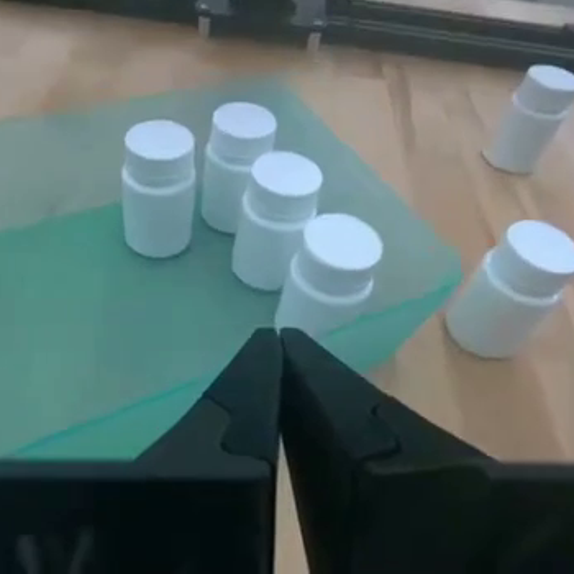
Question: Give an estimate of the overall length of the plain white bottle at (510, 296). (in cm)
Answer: I'd put the plain white bottle at (510, 296) at 7.6 cm.

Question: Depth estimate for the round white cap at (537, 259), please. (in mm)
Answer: Around 248 mm.

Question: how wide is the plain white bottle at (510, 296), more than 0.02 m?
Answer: Yes

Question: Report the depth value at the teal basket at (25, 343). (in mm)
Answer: The teal basket at (25, 343) sits about 270 mm away.

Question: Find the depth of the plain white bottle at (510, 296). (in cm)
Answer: I'd estimate 26.0 cm.

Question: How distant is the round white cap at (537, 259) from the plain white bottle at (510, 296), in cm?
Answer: 2.2 cm or so.

